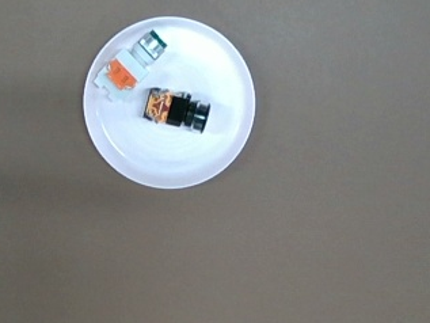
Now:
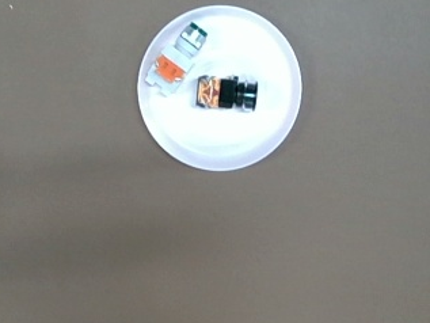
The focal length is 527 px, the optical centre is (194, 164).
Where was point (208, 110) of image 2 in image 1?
[154, 124]
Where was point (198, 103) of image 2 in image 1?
[146, 116]
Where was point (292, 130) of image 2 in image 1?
[238, 158]
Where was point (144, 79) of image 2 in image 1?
[93, 80]
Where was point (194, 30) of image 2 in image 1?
[153, 39]
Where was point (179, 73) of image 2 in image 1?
[131, 82]
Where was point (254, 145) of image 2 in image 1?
[196, 167]
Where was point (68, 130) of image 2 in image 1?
[2, 118]
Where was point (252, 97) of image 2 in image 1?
[203, 119]
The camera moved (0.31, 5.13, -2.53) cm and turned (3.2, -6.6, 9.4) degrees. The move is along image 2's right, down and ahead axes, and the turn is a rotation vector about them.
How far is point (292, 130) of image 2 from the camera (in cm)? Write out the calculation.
Match in image 1: (238, 158)
Lens distortion: small
Corrected for the turn = (238, 158) rotated by (-3.2, 6.6, -9.4) degrees = (301, 175)
Shift in y = 175 - 130 = 45 px
Pixels from centre = 175 - 164 = 11 px
Depth = (focal length × move down - pixels from centre × move ahead) / shift = (527 × 5.13 - 11 × (-2.53)) / 45 = (2703.51 - (-27.83)) / 45 = 2731.34 / 45 = 60.7 cm
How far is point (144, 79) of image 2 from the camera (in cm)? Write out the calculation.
Match in image 1: (93, 80)
Lens distortion: small
Corrected for the turn = (93, 80) rotated by (-3.2, 6.6, -9.4) degrees = (145, 123)
Shift in y = 123 - 79 = 44 px
Pixels from centre = 123 - 164 = -41 px
Depth = (focal length × move down - pixels from centre × move ahead) / shift = (527 × 5.13 - (-41) × (-2.53)) / 44 = (2703.51 - 103.73) / 44 = 2599.78 / 44 = 59.1 cm
